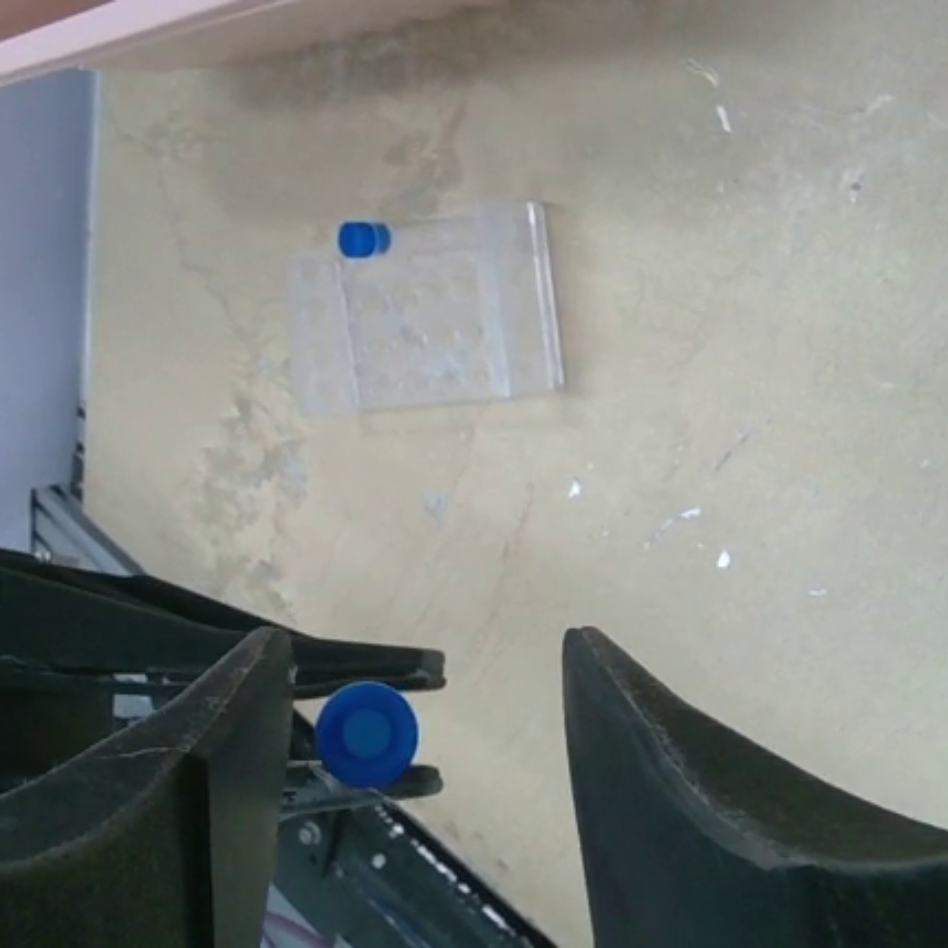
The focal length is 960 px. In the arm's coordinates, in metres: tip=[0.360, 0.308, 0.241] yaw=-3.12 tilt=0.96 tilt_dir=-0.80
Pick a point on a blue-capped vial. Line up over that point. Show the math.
Blue-capped vial: pixel (362, 726)
Going straight down, the gripper lands at: (918, 465)
Gap right in the image: about -0.012 m
Gap up in the image: about -0.017 m
Image right, in the arm's axes = (cos(yaw), sin(yaw)) = (cos(-3.12), sin(-3.12)) = (-1.000, -0.022)
Image up, in the arm's axes = (-sin(yaw), cos(yaw)) = (0.022, -1.000)
Move = gap right * image right + gap up * image up = -0.012 * (-1.000, -0.022) + (-0.017) * (0.022, -1.000) = (0.012, 0.017) m
Target = tip + move = (0.360, 0.308) + (0.012, 0.017) = (0.372, 0.325) m
Distance to move = sqrt(0.012^2 + 0.017^2) = 0.021 m
Lined up before the move (within 0.02 m)? 0.021 >= 0.02, so no
